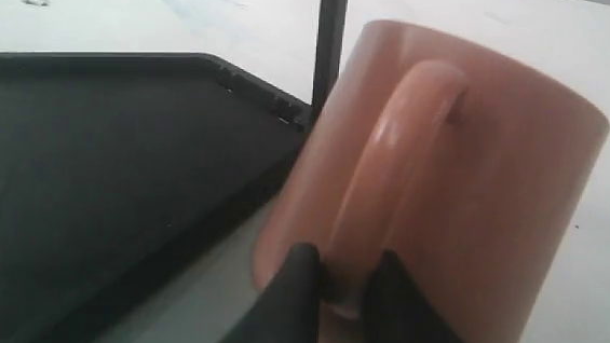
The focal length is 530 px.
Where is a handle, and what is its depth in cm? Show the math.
Pixel: (425, 97)
Edge pixels: (327, 301), (442, 62)
Span in pixels = sqrt((442 - 327)**2 + (301 - 62)**2) = 265 px
Physical span ~ 5.4 cm
Distance = focal length * physical span / span in pixels = 530 * 5.4 / 265 = 10.8 cm
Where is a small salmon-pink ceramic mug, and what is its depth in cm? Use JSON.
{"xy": [449, 156], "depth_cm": 11.5}
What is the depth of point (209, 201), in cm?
27.8
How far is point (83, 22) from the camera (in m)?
0.436
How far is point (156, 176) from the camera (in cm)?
28.7
